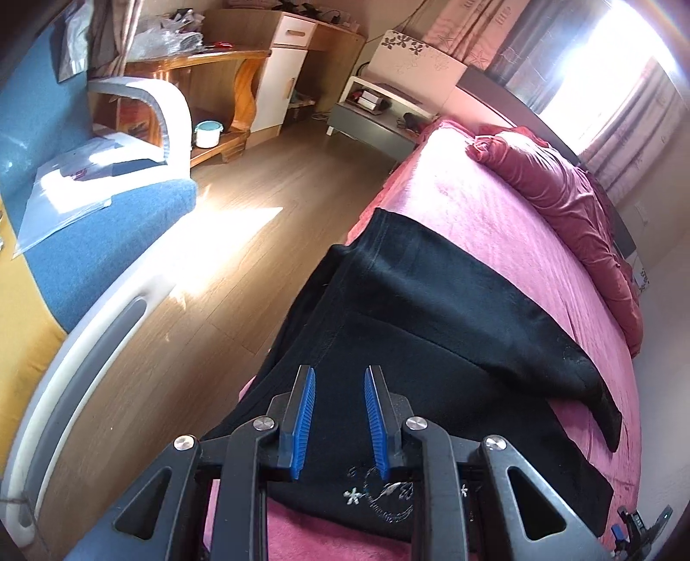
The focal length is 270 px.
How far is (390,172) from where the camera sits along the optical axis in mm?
1411

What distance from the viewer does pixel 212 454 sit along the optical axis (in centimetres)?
6.5

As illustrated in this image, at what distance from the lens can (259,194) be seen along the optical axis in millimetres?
974

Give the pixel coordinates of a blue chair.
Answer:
(107, 233)

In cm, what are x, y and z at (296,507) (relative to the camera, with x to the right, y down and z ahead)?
(-3.0, 14.4, 14.1)

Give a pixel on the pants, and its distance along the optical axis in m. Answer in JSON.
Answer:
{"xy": [431, 336], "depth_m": 0.249}

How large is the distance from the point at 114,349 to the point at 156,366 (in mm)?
156

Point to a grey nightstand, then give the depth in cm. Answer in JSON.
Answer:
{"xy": [371, 125], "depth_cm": 125.3}

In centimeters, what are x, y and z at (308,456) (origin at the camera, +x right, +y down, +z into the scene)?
(-2.2, 11.0, 16.3)

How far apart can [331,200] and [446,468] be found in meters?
1.159

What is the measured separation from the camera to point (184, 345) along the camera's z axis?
0.602 m

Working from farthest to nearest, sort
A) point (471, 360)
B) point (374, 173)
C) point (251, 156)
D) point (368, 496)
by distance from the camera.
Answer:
point (374, 173)
point (251, 156)
point (471, 360)
point (368, 496)

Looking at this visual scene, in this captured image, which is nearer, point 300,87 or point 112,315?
point 112,315

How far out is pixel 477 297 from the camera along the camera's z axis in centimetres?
31.5

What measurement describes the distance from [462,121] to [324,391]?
69.57 inches

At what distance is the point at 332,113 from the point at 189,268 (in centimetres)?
122.4

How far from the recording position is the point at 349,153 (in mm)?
1406

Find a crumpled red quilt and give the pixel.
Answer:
(560, 189)

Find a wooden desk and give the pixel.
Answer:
[202, 77]

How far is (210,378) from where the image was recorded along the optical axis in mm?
587

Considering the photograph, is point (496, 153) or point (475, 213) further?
point (496, 153)

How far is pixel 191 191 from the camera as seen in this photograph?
1.438ft

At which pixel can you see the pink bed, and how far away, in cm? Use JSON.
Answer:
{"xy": [496, 216], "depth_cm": 54.9}
